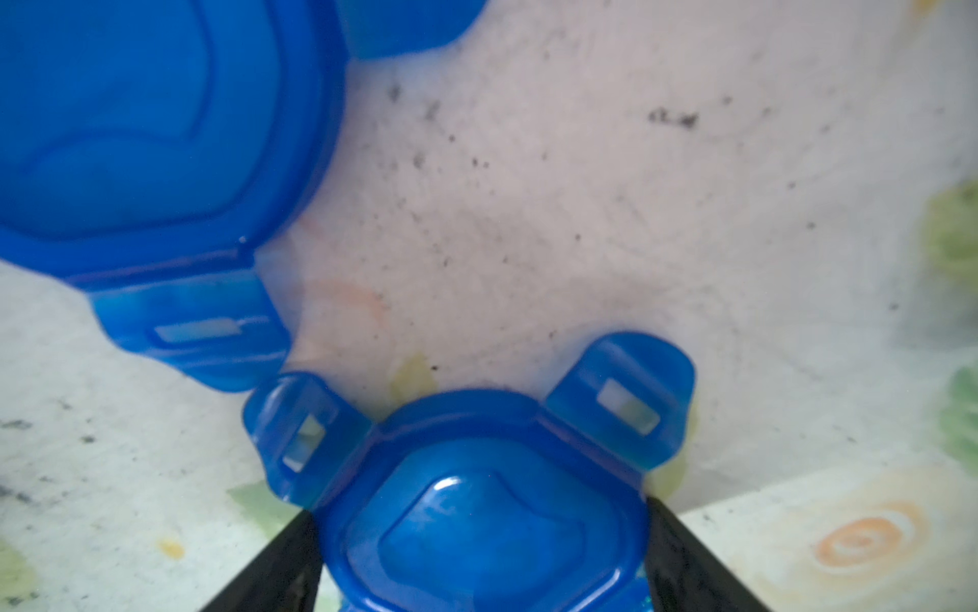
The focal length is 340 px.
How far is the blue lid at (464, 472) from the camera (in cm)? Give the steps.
Real size ≈ 9.0 cm
Edges: (266, 472), (642, 472)
Size in the image = 642 - 266 = 376 px
Depth = focal length × real size / size in the image = 340 × 9.0 / 376 = 8.1 cm
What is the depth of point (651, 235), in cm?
6.8
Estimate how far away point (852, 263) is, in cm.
7.0
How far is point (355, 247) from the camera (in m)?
0.069
